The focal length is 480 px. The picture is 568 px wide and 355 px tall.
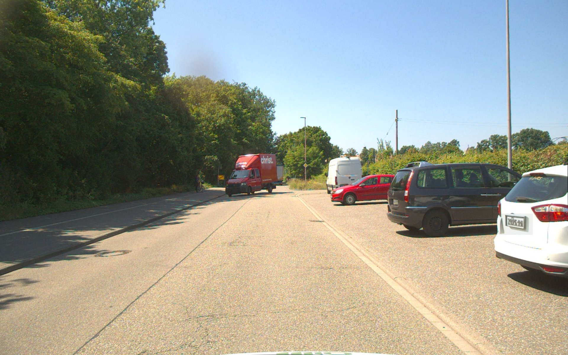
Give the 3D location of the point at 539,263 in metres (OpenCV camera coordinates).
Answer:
(3.18, 1.08, 6.07)

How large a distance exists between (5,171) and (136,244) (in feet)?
38.9

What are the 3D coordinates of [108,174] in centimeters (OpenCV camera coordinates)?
(-1068, -2, 2831)

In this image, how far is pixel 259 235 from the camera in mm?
12572

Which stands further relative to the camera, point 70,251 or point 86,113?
point 86,113

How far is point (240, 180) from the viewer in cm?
3958

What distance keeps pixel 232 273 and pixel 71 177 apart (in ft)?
66.1

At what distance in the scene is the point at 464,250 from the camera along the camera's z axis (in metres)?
9.43

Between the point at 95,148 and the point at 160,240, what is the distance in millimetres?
19965

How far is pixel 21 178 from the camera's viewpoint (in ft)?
66.3

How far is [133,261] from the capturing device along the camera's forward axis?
29.9 ft

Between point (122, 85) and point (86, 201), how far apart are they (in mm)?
6261

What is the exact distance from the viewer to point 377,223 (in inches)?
610

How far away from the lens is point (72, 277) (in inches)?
303

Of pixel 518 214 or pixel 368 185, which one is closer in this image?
pixel 518 214

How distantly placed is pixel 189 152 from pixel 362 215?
2954cm

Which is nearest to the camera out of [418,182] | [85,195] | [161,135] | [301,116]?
[418,182]

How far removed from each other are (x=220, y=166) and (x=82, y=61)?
159 ft

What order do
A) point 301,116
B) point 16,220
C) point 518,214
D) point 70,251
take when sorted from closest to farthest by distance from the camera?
point 518,214 → point 70,251 → point 16,220 → point 301,116

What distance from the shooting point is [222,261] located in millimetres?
8790

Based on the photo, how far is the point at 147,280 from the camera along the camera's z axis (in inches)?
283

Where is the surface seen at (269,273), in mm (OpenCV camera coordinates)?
(-303, 1503, 7647)

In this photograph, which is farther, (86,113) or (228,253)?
(86,113)
